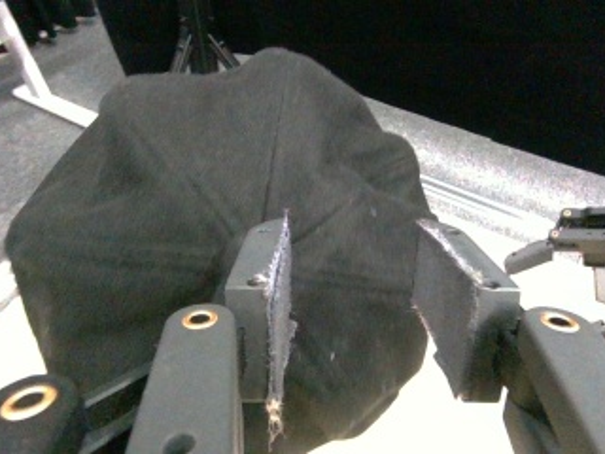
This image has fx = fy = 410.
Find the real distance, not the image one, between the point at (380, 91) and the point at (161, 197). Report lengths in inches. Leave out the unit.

57.7

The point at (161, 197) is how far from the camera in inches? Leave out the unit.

5.9

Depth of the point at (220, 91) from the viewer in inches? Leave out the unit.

6.9

